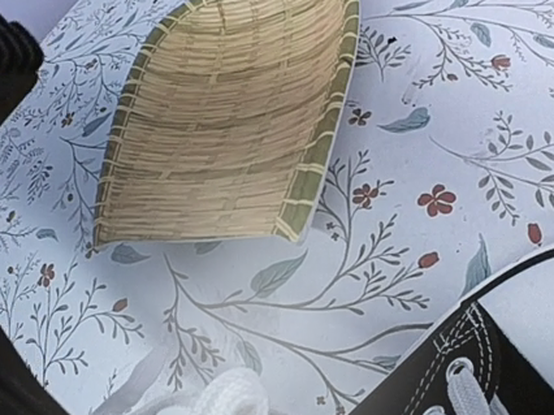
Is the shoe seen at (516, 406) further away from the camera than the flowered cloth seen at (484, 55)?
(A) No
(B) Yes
(A) No
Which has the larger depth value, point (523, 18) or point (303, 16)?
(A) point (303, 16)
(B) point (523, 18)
(A) point (303, 16)
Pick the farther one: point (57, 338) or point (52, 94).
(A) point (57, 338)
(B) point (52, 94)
(B) point (52, 94)
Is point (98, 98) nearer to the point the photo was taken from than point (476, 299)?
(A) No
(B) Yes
(A) No
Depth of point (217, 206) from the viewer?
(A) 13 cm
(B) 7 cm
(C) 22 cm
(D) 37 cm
(C) 22 cm
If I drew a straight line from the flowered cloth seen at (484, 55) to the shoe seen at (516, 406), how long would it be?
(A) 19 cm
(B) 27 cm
(A) 19 cm
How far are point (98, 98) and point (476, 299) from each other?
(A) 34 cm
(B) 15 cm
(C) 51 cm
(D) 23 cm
(A) 34 cm
